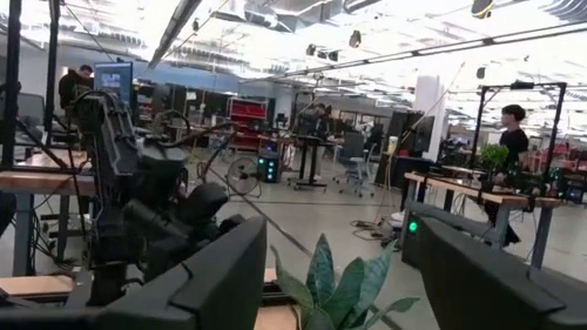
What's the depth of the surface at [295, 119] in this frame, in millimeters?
approx. 5746 mm
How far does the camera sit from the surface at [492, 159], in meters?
approx. 3.174 m
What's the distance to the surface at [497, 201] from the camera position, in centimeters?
approx. 289.6 cm
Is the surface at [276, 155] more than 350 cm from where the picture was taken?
yes
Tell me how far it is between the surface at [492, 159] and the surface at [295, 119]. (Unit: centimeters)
approx. 313.2 cm
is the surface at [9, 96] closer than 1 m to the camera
no
